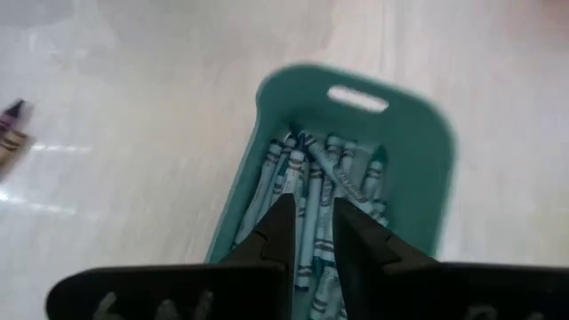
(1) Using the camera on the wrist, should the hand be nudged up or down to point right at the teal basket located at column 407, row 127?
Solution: up
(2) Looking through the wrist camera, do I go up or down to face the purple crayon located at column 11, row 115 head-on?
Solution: up
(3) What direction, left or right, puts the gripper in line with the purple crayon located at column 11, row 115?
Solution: left
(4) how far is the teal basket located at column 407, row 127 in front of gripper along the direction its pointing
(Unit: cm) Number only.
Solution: 7
